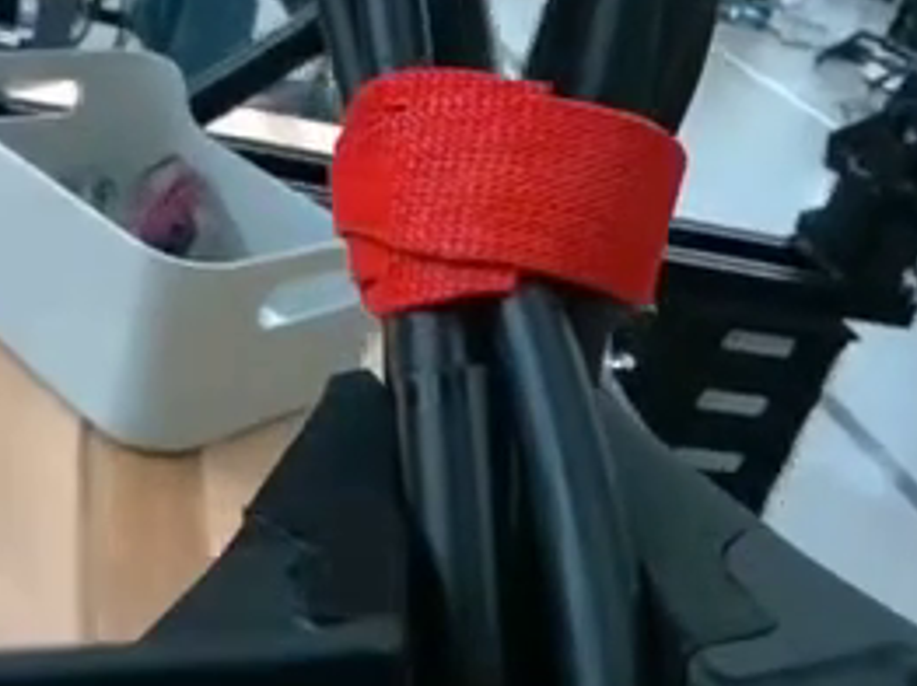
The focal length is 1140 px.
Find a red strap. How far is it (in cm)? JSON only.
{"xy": [509, 183], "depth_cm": 8.5}
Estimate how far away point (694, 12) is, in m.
0.096
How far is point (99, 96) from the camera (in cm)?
54.1
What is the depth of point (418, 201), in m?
0.086
